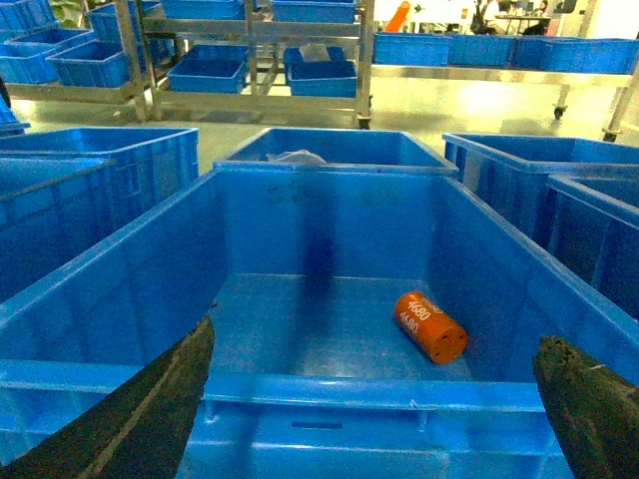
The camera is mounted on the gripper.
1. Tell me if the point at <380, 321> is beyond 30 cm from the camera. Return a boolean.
true
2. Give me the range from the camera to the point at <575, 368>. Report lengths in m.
0.085 m
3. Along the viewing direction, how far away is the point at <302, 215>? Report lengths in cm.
55.9 cm
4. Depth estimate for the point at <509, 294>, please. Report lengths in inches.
12.6 in
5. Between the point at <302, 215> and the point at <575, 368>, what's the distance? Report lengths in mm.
488 mm
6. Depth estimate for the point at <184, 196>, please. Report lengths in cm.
40.5 cm
